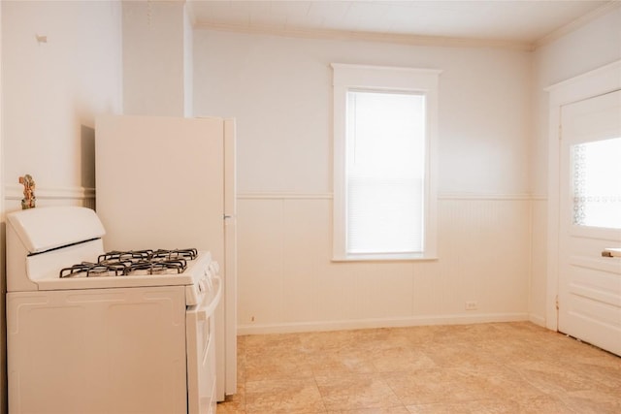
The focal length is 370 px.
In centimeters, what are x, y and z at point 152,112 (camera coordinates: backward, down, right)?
(-278, -70, -117)

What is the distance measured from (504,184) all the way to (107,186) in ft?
11.4

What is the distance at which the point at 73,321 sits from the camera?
139 centimetres

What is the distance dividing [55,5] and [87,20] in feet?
1.26

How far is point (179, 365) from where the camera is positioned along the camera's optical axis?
145 centimetres

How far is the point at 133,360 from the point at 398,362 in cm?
198

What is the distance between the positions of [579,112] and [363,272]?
7.59ft

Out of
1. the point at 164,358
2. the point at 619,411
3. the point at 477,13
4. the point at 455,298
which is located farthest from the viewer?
the point at 455,298

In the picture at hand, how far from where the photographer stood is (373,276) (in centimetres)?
354

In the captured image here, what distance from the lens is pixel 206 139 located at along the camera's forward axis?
86.7 inches

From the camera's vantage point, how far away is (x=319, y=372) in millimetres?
2611

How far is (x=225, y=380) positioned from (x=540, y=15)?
371 centimetres

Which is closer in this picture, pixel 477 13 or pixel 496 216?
pixel 477 13

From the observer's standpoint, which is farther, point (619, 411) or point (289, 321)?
point (289, 321)

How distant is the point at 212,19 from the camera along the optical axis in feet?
10.5

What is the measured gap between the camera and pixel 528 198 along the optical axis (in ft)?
12.4

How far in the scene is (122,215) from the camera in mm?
2146

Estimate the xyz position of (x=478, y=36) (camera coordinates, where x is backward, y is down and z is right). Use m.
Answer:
(-3.52, -1.60, 1.58)

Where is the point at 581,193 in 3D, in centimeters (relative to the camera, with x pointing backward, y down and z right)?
(-322, -12, 233)

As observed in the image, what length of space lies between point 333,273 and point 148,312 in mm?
2230

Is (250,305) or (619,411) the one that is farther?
(250,305)

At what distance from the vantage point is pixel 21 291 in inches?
54.2

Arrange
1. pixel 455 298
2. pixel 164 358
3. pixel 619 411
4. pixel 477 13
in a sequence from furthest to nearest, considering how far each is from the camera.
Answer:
pixel 455 298 > pixel 477 13 > pixel 619 411 > pixel 164 358
